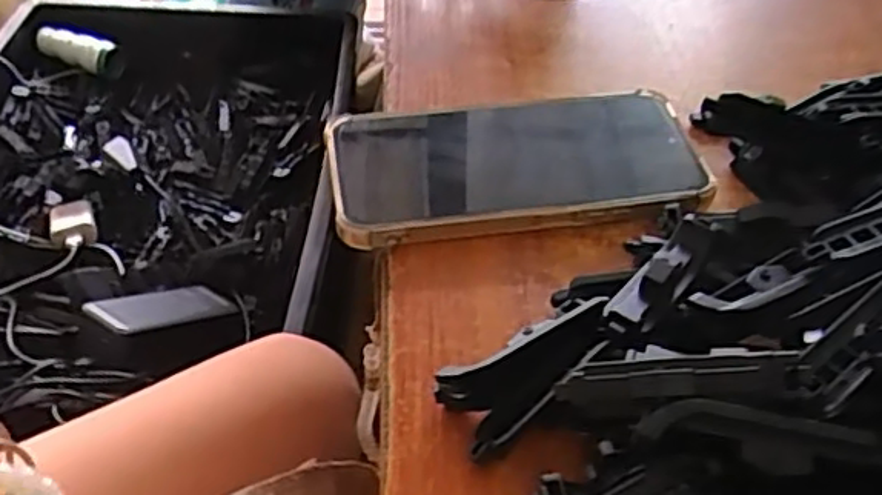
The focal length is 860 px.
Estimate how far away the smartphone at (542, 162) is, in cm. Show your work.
Edges: (333, 187), (691, 144)
Real size across the line of sight ≈ 16.7 cm
Size in pixels = √((691 - 333)² + (187 - 144)²) = 361 px
Distance = focal length × real size / size in pixels = 860 × 16.7 / 361 = 39.8 cm
